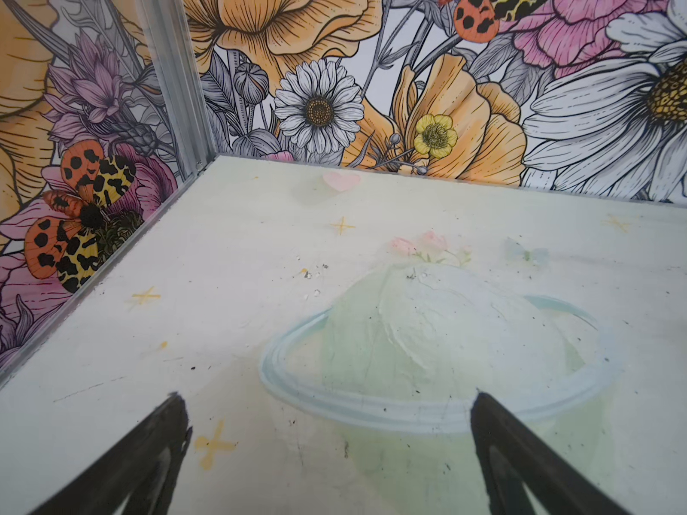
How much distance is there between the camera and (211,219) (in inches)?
12.55

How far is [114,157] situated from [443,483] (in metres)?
0.416

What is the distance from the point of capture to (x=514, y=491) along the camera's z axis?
84mm

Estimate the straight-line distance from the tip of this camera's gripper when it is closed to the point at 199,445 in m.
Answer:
0.124

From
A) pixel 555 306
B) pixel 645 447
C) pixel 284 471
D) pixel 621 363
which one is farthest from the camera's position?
pixel 555 306

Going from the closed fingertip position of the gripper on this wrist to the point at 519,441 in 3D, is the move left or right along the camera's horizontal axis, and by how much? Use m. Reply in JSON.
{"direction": "right", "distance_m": 0.050}

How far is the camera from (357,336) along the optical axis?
9.00 inches

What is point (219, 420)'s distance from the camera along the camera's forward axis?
0.180 m

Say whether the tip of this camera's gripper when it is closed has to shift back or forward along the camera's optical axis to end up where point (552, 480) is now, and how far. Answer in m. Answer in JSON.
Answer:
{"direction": "back", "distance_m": 0.028}

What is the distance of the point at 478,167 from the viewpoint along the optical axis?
1.421 feet

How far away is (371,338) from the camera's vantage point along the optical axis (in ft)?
0.750

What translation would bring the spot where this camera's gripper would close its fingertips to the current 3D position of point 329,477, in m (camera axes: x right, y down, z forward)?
(-0.004, 0.067, 0.070)

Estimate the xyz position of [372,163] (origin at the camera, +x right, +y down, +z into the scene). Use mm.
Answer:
(44, -139, 451)

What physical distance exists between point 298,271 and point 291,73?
0.271 m

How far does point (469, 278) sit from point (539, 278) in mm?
69

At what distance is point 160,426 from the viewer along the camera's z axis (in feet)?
0.256

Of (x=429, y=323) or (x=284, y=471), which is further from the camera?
(x=429, y=323)

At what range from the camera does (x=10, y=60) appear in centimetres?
20.9

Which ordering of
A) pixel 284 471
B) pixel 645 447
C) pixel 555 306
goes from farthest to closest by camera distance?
pixel 555 306
pixel 645 447
pixel 284 471

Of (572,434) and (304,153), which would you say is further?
(304,153)

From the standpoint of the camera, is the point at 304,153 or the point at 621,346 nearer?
the point at 621,346

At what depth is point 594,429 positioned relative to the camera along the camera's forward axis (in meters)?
0.195

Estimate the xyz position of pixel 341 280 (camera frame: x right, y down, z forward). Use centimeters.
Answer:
(-0.3, 1.9, 26.8)

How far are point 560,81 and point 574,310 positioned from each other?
26.3 cm

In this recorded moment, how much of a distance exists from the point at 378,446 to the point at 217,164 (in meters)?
0.381

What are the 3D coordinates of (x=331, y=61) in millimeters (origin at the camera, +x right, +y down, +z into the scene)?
(-17, -239, 368)

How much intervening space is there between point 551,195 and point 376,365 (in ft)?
1.126
